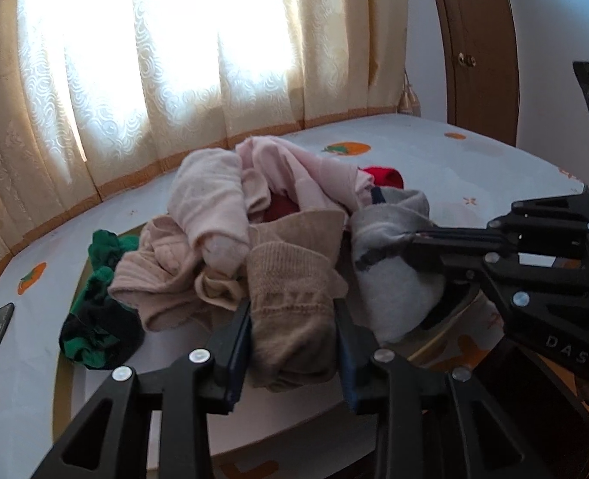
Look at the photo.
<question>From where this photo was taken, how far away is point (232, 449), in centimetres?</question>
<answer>The depth is 8.3cm.</answer>
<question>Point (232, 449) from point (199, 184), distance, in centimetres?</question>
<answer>The distance is about 13.6cm.</answer>
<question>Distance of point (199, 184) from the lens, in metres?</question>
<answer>The camera is 0.140m from point (199, 184).</answer>
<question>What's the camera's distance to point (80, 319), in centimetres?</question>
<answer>I'd estimate 13.2cm.</answer>
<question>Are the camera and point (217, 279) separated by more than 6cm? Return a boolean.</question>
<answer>true</answer>
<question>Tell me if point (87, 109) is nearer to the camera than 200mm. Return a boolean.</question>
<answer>false</answer>
